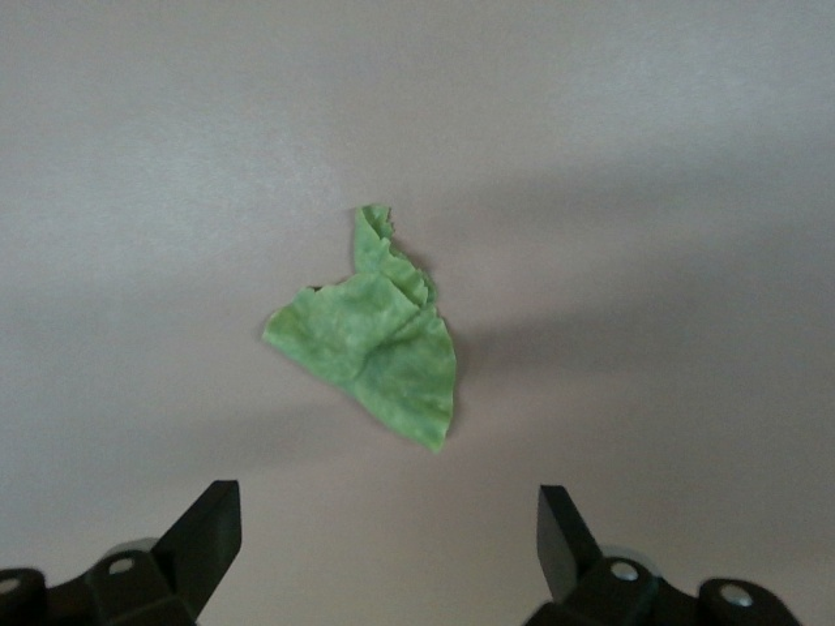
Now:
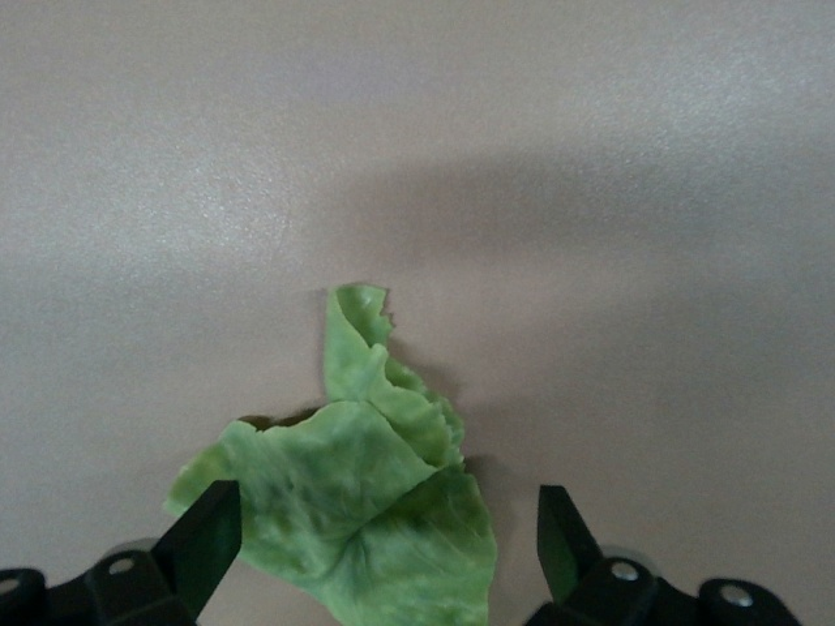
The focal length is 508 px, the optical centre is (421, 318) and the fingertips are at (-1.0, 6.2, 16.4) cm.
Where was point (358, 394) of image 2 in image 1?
[373, 268]
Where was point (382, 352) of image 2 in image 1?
[387, 242]
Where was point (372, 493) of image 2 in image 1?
[382, 325]
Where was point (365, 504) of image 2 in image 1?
[378, 332]
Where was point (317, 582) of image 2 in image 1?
[351, 381]
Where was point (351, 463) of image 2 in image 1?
[370, 307]
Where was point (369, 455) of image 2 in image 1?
[380, 301]
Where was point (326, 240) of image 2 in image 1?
[354, 179]
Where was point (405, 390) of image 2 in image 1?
[400, 260]
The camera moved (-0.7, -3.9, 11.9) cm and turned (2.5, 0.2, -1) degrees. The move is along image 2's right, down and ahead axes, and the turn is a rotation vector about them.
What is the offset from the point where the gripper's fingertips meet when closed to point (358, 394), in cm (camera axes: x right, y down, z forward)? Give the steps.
In image 1: (373, 268)
Lens distortion: small
With the camera's turn undone = (373, 268) rotated by (-2.5, -0.2, 1) degrees = (372, 289)
Disparity in y = 289 − 394 = -105 px
Pixels from centre = 289 − 318 = -29 px
Depth = (focal length × move down − pixels from centre × move ahead) ÷ disparity = (508 × (-3.9) − (-29) × 11.9) ÷ (-105) = (-1981.2 − (-345.1)) ÷ (-105) = -1636.1 ÷ (-105) = 15.6 cm
Right of the camera = (x − centre x) × depth ÷ focal length = (358 − 421) × 15.6 ÷ 508 = -1.9 cm
Down from the camera = (y − centre y) × depth ÷ focal length = (394 − 318) × 15.6 ÷ 508 = 2.3 cm
From the fingertips = (right, down, depth) − fingertips = (-1.9, 2.3, 15.6) − (-1.0, 6.2, 16.4) = (-0.9, -3.9, -0.8) cm
Between the fingers? no
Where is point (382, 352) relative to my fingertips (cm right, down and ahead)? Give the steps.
In image 1: (387, 242)
Lens distortion: small
With the camera's turn undone = (387, 242) rotated by (-2.5, -0.2, 1) degrees = (387, 264)
Disparity in y = 264 − 352 = -88 px
Pixels from centre = 264 − 318 = -54 px
Depth = (focal length × move down − pixels from centre × move ahead) ÷ disparity = (508 × (-3.9) − (-54) × 11.9) ÷ (-88) = (-1981.2 − (-642.6)) ÷ (-88) = -1338.6 ÷ (-88) = 15.2 cm
Right of the camera = (x − centre x) × depth ÷ focal length = (382 − 421) × 15.2 ÷ 508 = -1.2 cm
Down from the camera = (y − centre y) × depth ÷ focal length = (352 − 318) × 15.2 ÷ 508 = 1.0 cm
From the fingertips = (right, down, depth) − fingertips = (-1.2, 1.0, 15.2) − (-1.0, 6.2, 16.4) = (-0.2, -5.2, -1.2) cm
Between the fingers? no
